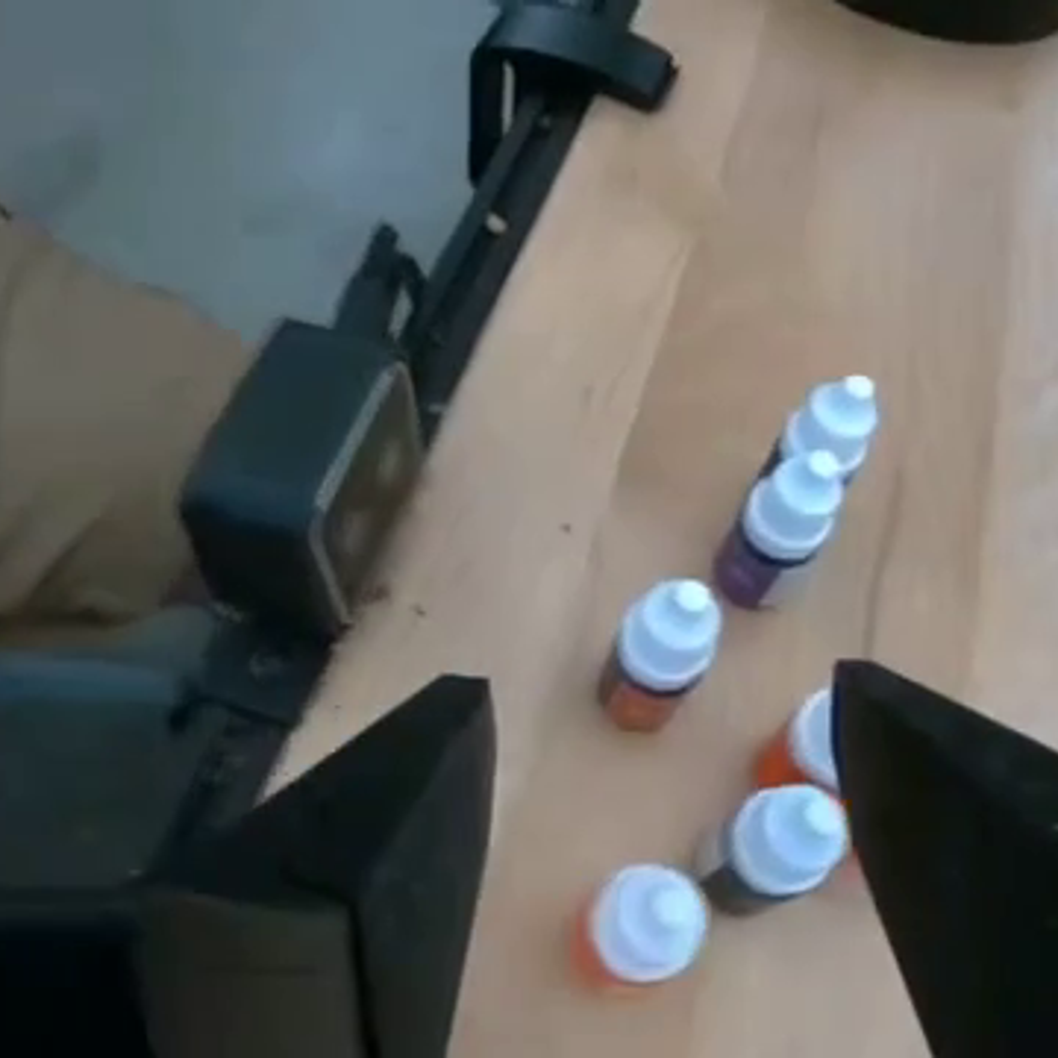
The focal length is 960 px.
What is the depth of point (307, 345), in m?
0.175
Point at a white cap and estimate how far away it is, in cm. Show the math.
Pixel: (650, 906)
Opposite edges: (649, 865), (649, 983)
Size in pixels = 983 - 865 = 118 px
Actual size ≈ 1.9 cm
Distance = focal length · actual size / size in pixels = 960 · 1.9 / 118 = 15.5 cm
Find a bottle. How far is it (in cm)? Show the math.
Pixel: (659, 659)
Opposite edges: (617, 633), (701, 675)
Size in pixels = √((701 - 617)² + (675 - 633)²) = 94 px
Actual size ≈ 1.8 cm
Distance = focal length · actual size / size in pixels = 960 · 1.8 / 94 = 18.4 cm
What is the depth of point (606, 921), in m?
0.152
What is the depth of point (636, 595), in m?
0.219
